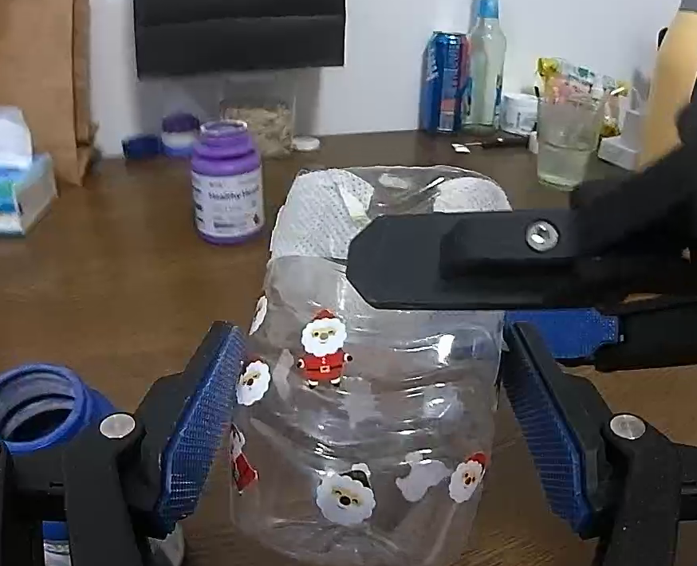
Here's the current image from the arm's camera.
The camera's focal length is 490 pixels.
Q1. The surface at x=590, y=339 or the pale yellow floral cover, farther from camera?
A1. I don't see the pale yellow floral cover anywhere in the frame.

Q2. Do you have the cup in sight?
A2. Yes.

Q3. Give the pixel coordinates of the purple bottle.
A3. x=228, y=194

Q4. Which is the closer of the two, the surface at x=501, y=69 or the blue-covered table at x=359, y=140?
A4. The camera can't see the blue-covered table from here.

